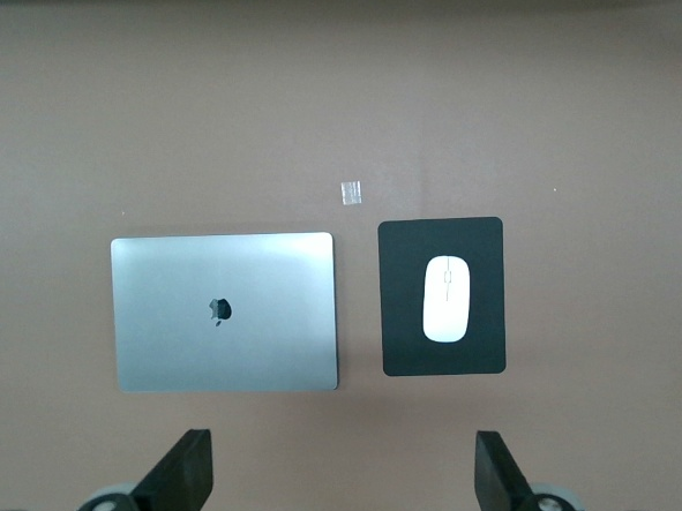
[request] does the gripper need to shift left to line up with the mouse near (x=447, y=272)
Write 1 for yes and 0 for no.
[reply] 0
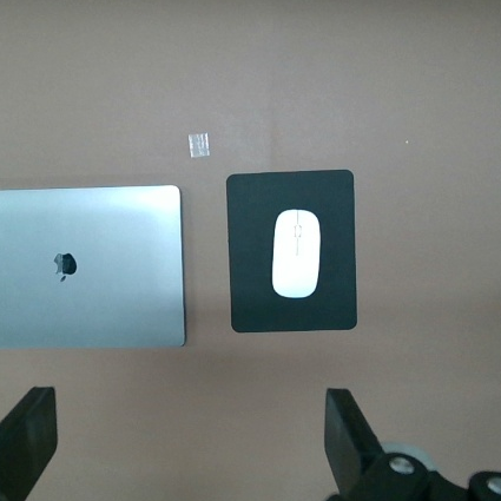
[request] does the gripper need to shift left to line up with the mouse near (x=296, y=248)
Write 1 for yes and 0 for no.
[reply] 0
